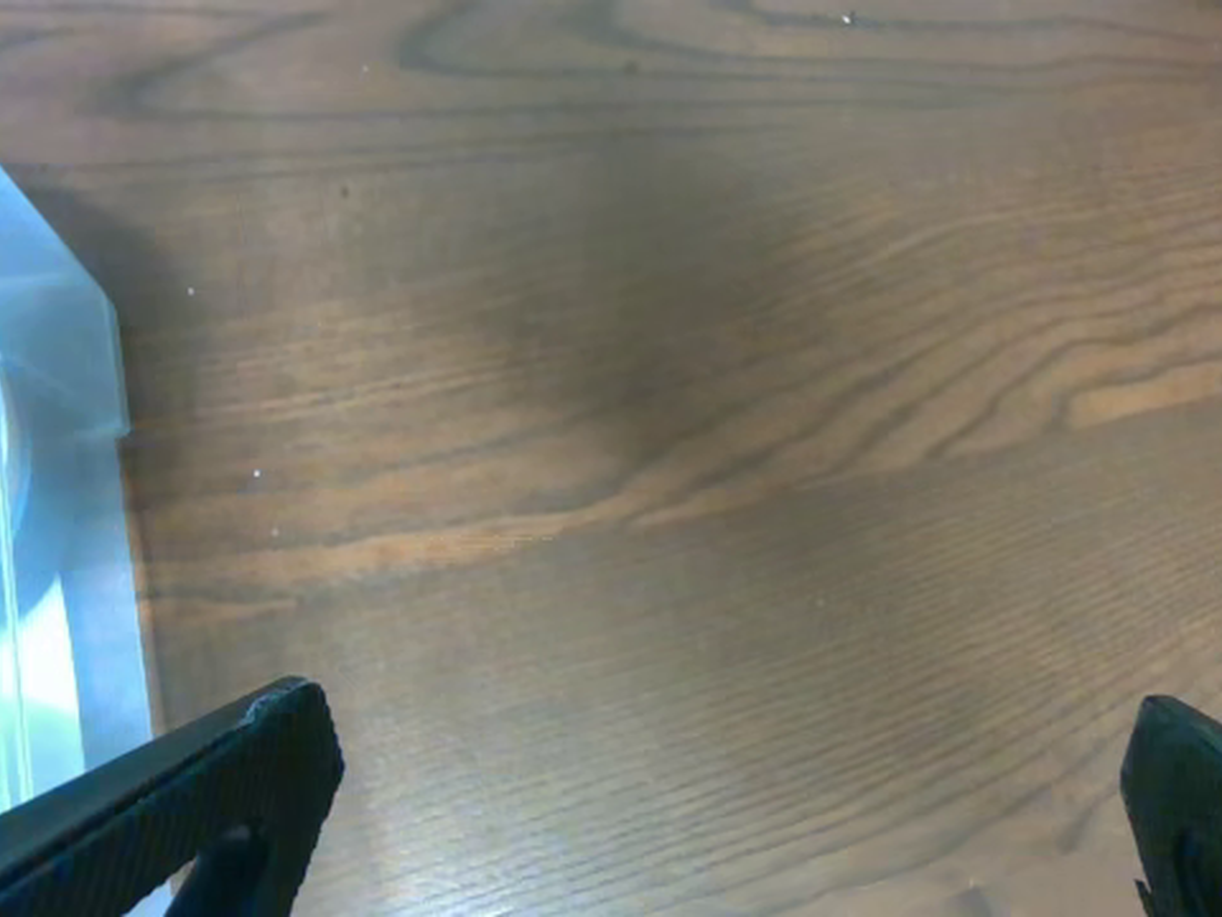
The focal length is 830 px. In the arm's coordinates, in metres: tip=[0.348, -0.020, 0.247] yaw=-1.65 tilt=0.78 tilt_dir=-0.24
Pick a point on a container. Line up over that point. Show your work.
Container: pixel (67, 663)
Spot straight below the gripper: (621, 748)
Offset right in the picture ~ -0.208 m
Offset up in the picture ~ 0.027 m
Picture right, in the arm's axes = (cos(yaw), sin(yaw)) = (cos(-1.65), sin(-1.65)) = (-0.079, -0.997)
Picture up, in the arm's axes = (-sin(yaw), cos(yaw)) = (0.997, -0.079)
Move = offset right * picture right + offset up * picture up = -0.208 * (-0.079, -0.997) + 0.027 * (0.997, -0.079) = (0.043, 0.205) m
New position = tip + move = (0.348, -0.020) + (0.043, 0.205) = (0.391, 0.185) m
Distance to move = sqrt(0.043**2 + 0.205**2) = 0.209 m
Lined up already (within 0.02 m)? 0.209 >= 0.02, so no
